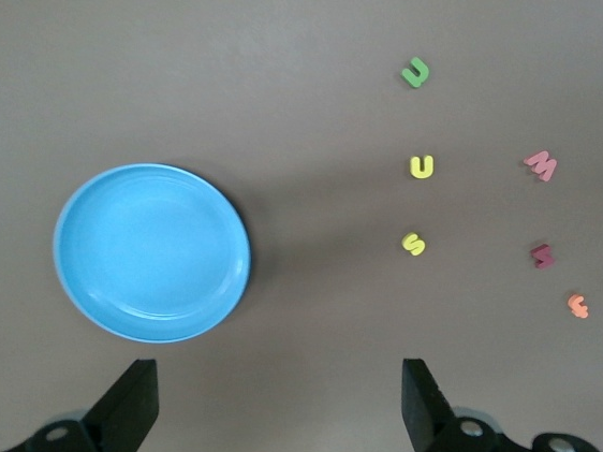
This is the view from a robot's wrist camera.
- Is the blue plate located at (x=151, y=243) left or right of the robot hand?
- Left.
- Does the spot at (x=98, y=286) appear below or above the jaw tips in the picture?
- Above.
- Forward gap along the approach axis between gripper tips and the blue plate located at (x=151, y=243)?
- Approx. 28.2cm.
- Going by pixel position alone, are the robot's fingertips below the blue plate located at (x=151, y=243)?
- Yes.
